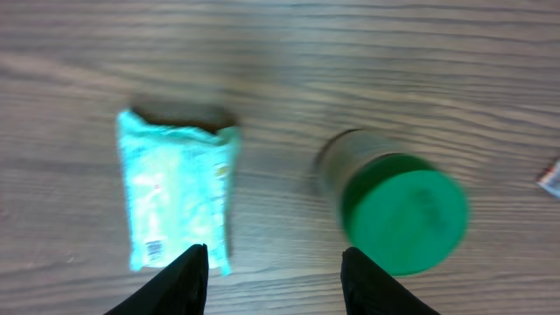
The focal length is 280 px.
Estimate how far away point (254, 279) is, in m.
0.257
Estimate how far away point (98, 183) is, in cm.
21.3
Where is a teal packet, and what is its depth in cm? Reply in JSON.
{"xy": [178, 158], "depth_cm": 18.5}
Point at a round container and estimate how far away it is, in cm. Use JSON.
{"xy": [399, 202], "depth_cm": 14.3}
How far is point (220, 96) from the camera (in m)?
0.200
